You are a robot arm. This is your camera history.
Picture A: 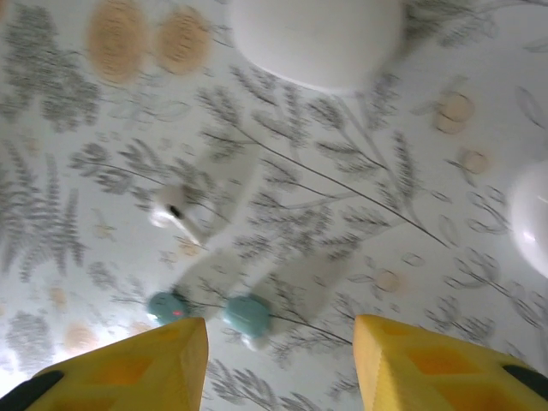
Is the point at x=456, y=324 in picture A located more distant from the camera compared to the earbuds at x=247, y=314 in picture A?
no

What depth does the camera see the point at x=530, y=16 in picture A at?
around 10.4 cm

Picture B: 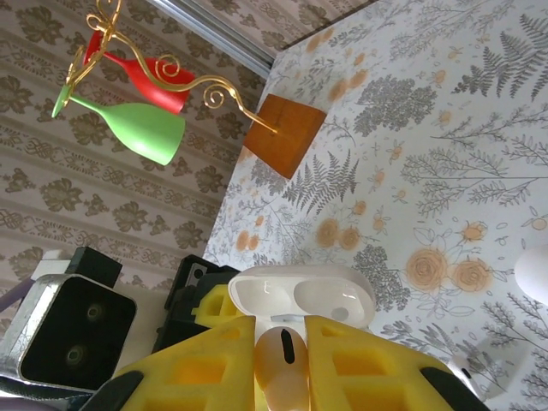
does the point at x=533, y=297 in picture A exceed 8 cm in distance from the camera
yes

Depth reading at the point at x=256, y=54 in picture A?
around 11.6 cm

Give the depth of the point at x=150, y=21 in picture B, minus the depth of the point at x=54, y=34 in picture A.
52.6 cm

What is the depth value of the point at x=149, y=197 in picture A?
around 17.6 cm

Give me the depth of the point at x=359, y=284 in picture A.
around 13.9 cm

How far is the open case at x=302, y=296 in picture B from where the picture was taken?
around 12.1 cm

